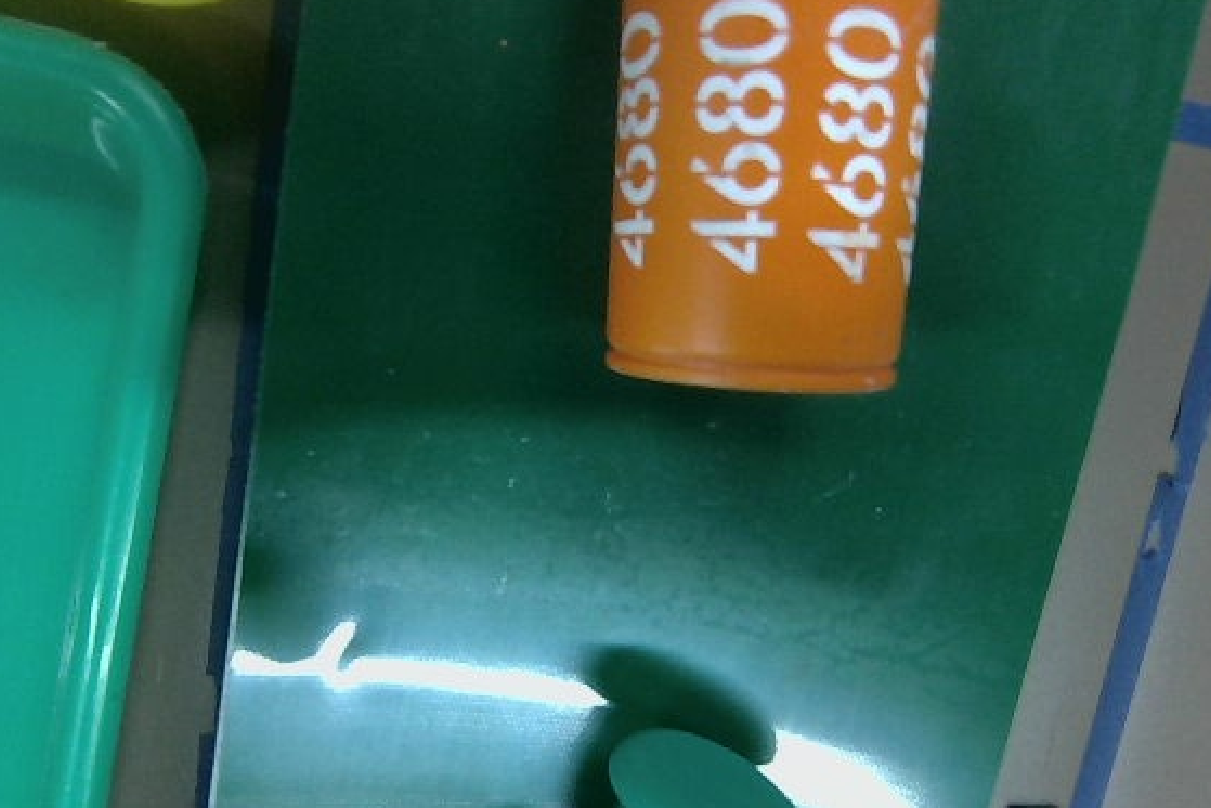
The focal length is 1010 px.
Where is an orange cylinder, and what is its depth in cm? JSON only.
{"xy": [772, 107], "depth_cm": 13.1}
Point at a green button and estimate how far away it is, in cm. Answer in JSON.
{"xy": [689, 793], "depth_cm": 17.8}
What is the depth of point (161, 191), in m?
0.203
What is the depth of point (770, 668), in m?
0.190
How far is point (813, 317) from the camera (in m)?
0.136
